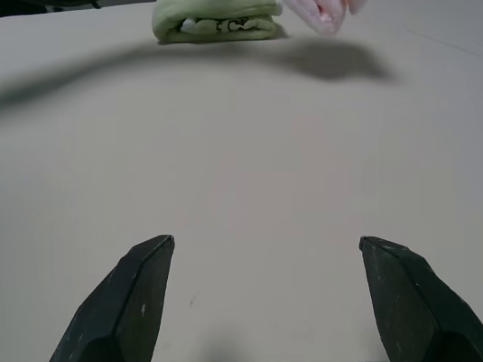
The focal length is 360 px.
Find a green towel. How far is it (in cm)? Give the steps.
Location: (181, 21)
Edges: (153, 20), (273, 20)
Size in the image = 273 - 153 = 120 px
Real size ≈ 16.2 cm
Distance from the camera = focal length * real size / size in the image = 360 * 16.2 / 120 = 48.6 cm
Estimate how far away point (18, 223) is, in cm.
21.8
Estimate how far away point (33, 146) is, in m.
0.285
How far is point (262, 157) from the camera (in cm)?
26.9
